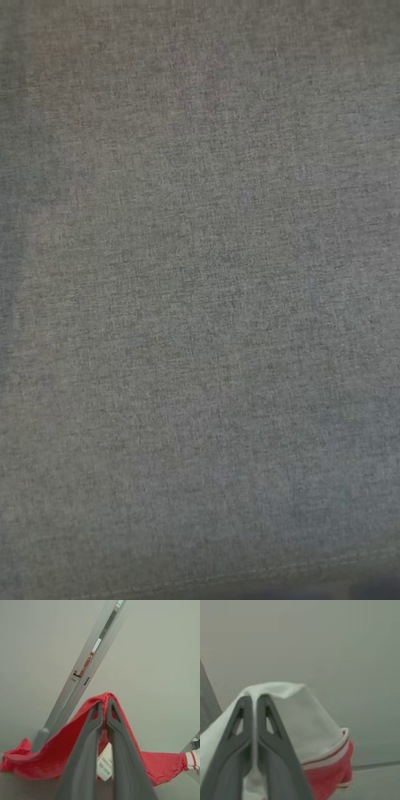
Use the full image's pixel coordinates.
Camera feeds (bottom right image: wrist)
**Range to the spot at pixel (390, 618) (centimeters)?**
44.7

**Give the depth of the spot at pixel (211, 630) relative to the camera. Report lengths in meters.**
0.436

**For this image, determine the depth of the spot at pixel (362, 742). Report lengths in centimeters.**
57.1

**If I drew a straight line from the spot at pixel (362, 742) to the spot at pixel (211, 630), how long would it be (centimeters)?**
39.0

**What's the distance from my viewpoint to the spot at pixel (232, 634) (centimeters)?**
44.1

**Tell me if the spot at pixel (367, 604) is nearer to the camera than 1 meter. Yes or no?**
Yes.

